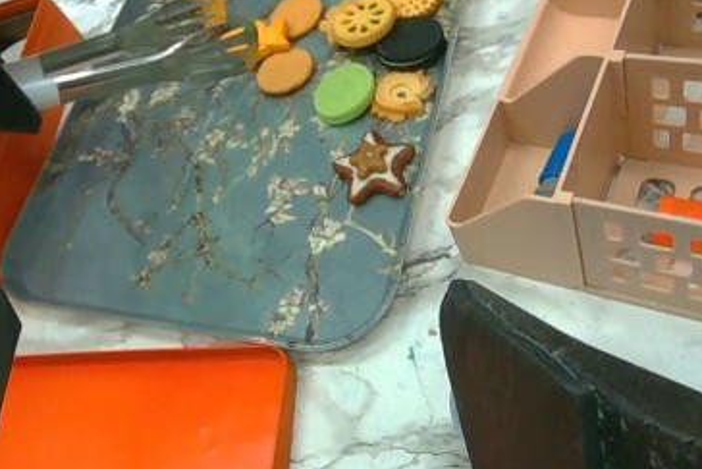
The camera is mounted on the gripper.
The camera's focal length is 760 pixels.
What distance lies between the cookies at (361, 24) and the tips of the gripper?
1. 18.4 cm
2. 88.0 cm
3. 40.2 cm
3
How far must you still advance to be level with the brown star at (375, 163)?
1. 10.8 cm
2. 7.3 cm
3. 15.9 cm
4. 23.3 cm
4
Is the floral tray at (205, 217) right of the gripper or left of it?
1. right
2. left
2
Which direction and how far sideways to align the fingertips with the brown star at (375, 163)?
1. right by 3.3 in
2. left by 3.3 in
1
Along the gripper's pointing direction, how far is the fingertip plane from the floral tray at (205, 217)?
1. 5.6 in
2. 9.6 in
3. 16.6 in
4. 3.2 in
2
